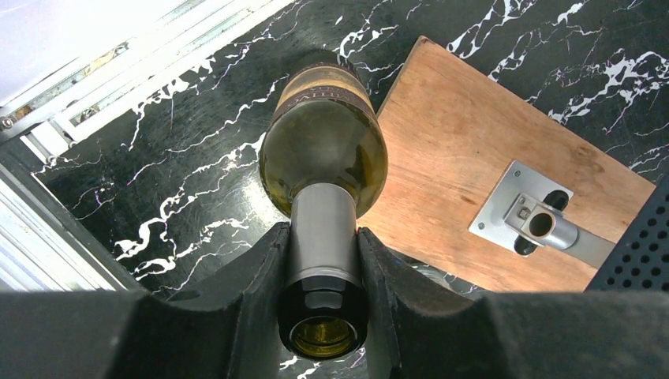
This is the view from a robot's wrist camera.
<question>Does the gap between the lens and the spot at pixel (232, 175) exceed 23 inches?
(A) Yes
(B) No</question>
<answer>(B) No</answer>
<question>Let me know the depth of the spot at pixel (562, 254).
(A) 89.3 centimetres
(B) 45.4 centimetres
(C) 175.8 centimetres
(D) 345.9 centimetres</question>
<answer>(B) 45.4 centimetres</answer>
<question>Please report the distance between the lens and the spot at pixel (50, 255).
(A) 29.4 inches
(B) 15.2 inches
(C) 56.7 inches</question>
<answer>(B) 15.2 inches</answer>
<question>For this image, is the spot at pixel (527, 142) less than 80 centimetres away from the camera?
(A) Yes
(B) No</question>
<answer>(A) Yes</answer>
